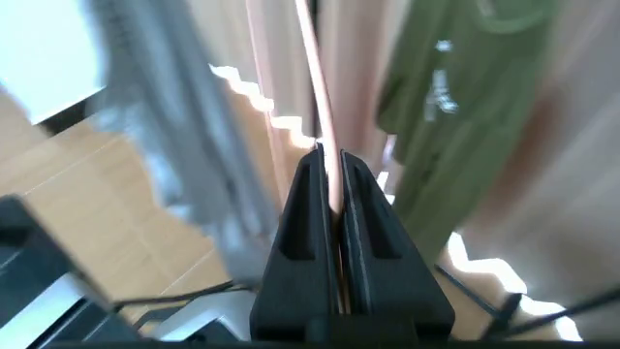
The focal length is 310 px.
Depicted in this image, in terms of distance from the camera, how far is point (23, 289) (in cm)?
40.6

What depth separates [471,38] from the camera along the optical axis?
37.2 centimetres

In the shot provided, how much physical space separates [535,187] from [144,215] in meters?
1.315

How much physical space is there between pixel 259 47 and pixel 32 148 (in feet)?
4.169

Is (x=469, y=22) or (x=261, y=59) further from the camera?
(x=261, y=59)

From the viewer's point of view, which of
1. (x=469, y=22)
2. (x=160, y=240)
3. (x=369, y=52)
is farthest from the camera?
(x=160, y=240)

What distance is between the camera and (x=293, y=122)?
4.466 feet

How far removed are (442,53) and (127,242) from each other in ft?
4.043

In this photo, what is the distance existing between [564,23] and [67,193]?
5.610 feet

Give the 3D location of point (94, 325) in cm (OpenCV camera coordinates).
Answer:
(-27.9, 19.7, 40.2)

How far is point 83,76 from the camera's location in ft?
5.080

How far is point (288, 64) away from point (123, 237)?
0.909 meters

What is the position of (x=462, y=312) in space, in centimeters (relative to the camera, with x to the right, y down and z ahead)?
(47.3, 41.7, 93.4)

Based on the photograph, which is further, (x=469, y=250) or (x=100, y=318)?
(x=469, y=250)

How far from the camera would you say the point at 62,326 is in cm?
38.8

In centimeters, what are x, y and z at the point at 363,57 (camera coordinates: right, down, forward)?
(15.5, -32.3, 85.0)

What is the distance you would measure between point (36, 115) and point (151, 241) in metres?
0.937

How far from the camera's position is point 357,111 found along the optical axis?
40.00 inches

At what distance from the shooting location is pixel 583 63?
51.8 cm

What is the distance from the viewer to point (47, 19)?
1.324 metres

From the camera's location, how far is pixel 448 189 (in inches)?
16.53

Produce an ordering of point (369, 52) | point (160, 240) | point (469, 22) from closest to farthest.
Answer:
point (469, 22) → point (369, 52) → point (160, 240)

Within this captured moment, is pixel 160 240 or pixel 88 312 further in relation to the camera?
pixel 160 240
